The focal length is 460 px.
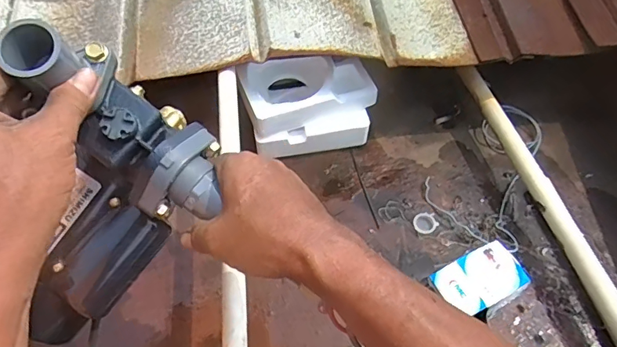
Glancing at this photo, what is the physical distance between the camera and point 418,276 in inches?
27.78

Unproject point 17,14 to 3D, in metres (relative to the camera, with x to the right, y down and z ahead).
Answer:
(-0.478, -0.260, 0.751)

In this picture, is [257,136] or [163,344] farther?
[257,136]

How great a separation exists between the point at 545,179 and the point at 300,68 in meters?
0.445

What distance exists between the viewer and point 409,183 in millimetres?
799

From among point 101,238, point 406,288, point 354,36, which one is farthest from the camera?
point 354,36

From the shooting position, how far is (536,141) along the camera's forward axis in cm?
82.6

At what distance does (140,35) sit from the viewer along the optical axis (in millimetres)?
713

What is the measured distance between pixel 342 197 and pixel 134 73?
1.256 feet

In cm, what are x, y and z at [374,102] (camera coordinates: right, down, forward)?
(11.3, -12.2, 78.8)

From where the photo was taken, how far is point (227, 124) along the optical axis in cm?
63.1

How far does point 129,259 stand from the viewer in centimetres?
39.0

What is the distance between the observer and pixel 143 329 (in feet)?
2.174

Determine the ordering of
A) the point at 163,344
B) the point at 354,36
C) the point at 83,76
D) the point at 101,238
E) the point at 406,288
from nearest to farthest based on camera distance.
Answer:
1. the point at 406,288
2. the point at 83,76
3. the point at 101,238
4. the point at 163,344
5. the point at 354,36

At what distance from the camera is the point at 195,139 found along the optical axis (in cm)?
37.3

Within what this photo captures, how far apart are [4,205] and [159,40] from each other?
0.514m

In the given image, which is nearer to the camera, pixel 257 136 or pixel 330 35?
pixel 330 35

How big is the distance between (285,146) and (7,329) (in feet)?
1.897

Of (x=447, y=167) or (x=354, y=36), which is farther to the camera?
(x=447, y=167)

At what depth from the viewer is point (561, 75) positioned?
826 millimetres

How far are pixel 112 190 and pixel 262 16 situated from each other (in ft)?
1.364

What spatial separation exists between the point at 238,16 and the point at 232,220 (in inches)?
19.54

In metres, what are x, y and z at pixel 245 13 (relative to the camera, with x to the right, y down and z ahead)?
(-0.099, -0.252, 0.720)
